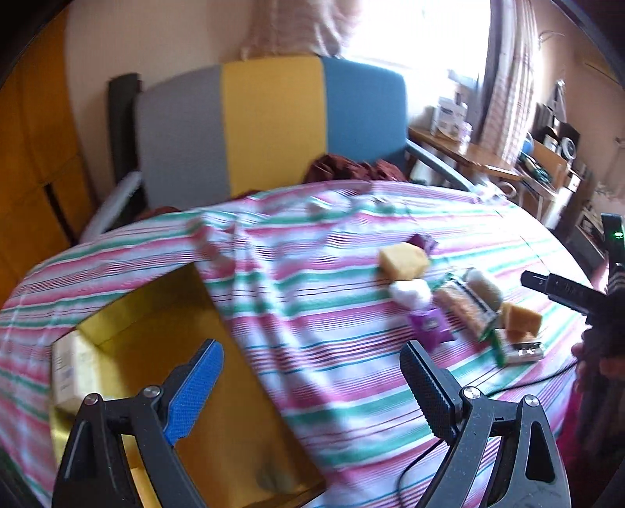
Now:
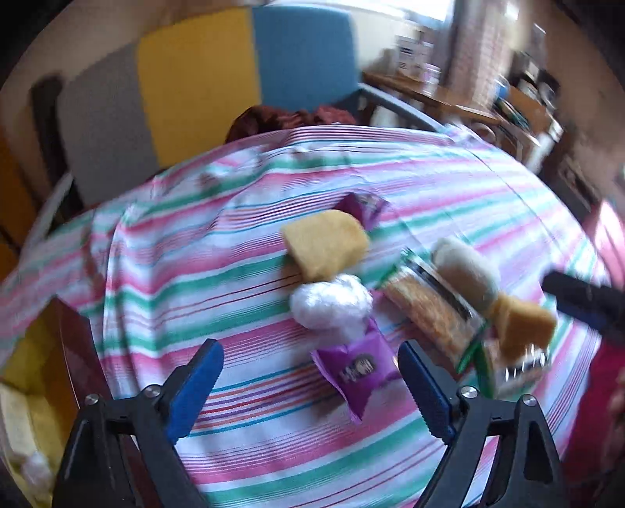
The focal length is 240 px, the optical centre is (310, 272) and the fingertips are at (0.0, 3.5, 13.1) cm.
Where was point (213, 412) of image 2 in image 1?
[337, 353]
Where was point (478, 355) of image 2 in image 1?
[493, 334]
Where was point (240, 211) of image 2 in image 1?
[342, 235]
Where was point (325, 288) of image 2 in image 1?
[411, 283]
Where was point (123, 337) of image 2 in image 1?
[259, 304]
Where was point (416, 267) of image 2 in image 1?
[455, 281]
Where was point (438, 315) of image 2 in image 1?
[468, 308]
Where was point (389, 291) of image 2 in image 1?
[440, 293]
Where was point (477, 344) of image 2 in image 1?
[492, 328]
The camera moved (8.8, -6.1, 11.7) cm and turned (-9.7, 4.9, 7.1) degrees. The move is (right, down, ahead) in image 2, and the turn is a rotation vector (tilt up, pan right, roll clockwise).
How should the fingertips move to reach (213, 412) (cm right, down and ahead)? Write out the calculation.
In image 1: (337, 353)
Lens distortion: too large to triangulate
Estimated depth ≈ 14.3 cm
Right of the camera ≈ -7.1 cm
Down from the camera ≈ 10.2 cm
From the fingertips = (right, down, depth) - fingertips = (-7.1, 10.2, 14.3) - (0.0, 3.5, 13.1) = (-7.1, 6.7, 1.2) cm
Is that point where the fingertips would close? no
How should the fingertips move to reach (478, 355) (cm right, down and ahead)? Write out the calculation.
In image 1: (493, 334)
Lens distortion: too large to triangulate
Estimated depth ≈ 16.5 cm
Right of the camera ≈ 14.9 cm
Down from the camera ≈ 7.4 cm
From the fingertips = (right, down, depth) - fingertips = (14.9, 7.4, 16.5) - (0.0, 3.5, 13.1) = (14.9, 3.9, 3.4) cm
Is that point where the fingertips would close? no
